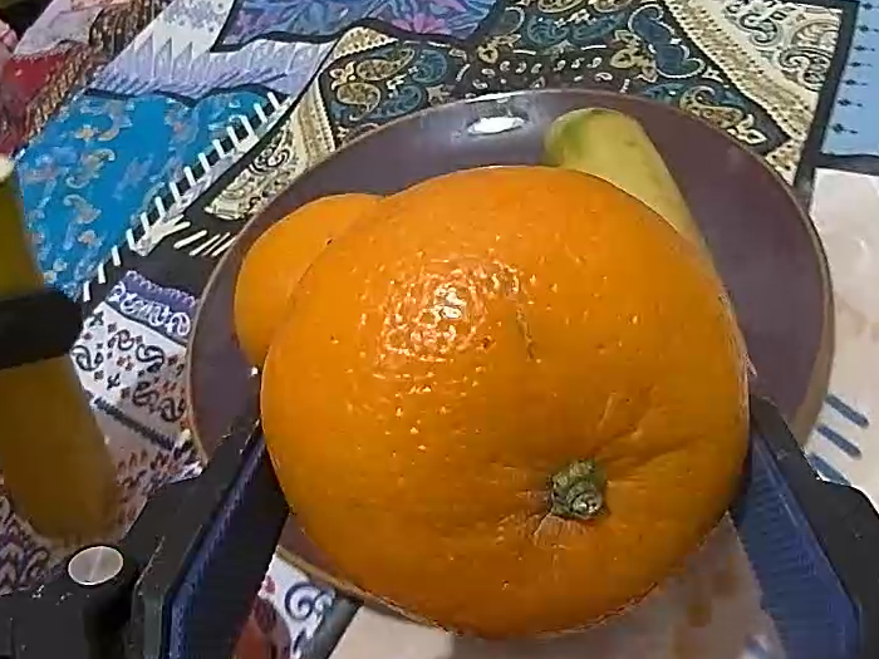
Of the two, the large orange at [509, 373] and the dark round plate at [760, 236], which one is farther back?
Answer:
the dark round plate
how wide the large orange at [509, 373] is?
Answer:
6.5 centimeters
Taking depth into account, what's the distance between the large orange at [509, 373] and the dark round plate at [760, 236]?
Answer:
15.5 centimeters
